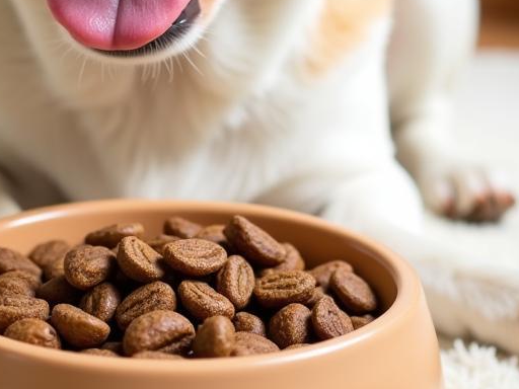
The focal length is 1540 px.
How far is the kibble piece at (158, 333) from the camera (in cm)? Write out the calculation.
Endpoints: (122, 337), (195, 330)
Real size ≈ 2.0 cm
Apparent size = sqrt((195 - 122)^2 + (337 - 330)^2) = 73 px
Depth = focal length * real size / apparent size = 1540 * 2.0 / 73 = 42.2 cm
